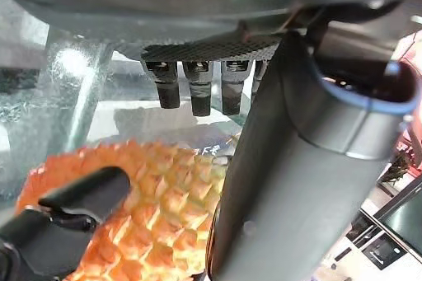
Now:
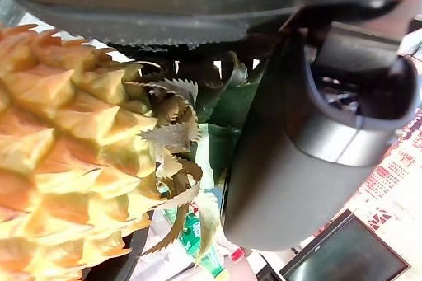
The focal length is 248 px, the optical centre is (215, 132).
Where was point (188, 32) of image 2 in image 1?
on the gripper
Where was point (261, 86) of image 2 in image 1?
on the gripper
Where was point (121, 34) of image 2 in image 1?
on the gripper
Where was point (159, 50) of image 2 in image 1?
on the gripper
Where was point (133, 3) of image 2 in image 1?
on the gripper
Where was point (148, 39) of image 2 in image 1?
on the gripper
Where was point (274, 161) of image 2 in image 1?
on the gripper
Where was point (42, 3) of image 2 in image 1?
on the gripper
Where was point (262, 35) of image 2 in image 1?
on the gripper
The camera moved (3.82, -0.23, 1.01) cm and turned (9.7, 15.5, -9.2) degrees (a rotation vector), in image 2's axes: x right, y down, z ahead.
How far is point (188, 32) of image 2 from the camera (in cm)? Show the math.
Match in image 1: it moves with the camera, so can't triangulate
Depth by eye ≈ 5.8 cm
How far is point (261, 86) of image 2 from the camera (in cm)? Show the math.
Match in image 1: it moves with the camera, so can't triangulate
Depth by eye ≈ 6.6 cm
